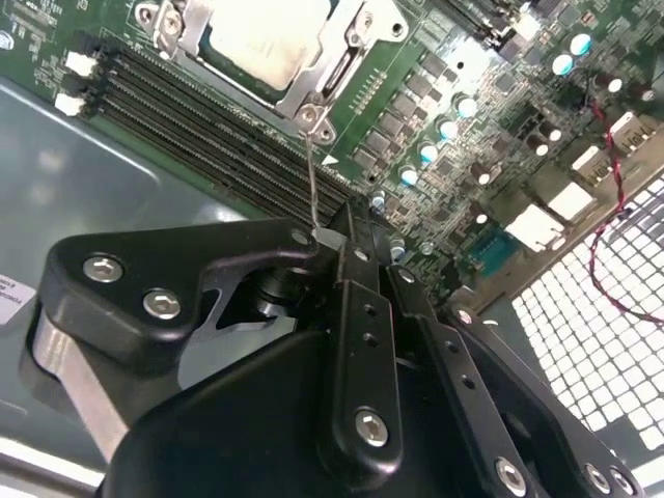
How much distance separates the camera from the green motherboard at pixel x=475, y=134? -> 19.6 centimeters
